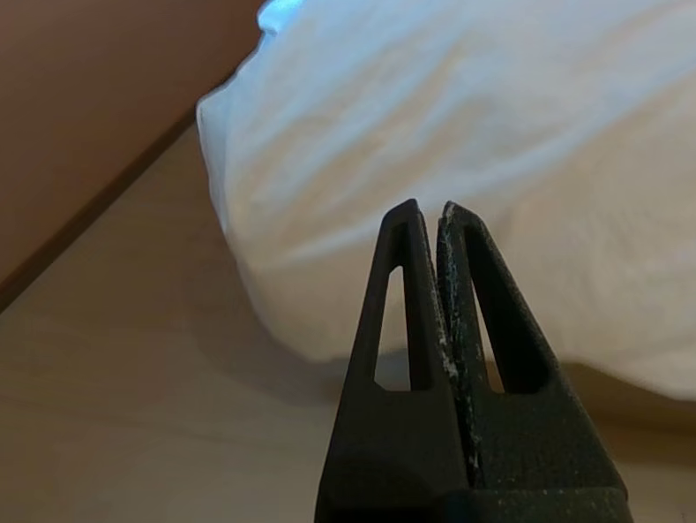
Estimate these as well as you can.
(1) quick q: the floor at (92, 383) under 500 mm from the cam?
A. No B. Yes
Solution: A.
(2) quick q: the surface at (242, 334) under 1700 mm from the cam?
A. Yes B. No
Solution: A.
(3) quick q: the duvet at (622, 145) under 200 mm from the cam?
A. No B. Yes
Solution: A.
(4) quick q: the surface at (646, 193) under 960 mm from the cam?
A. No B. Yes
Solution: B.
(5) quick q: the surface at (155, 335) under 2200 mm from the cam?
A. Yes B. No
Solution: A.
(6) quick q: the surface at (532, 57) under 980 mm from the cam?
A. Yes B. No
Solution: A.
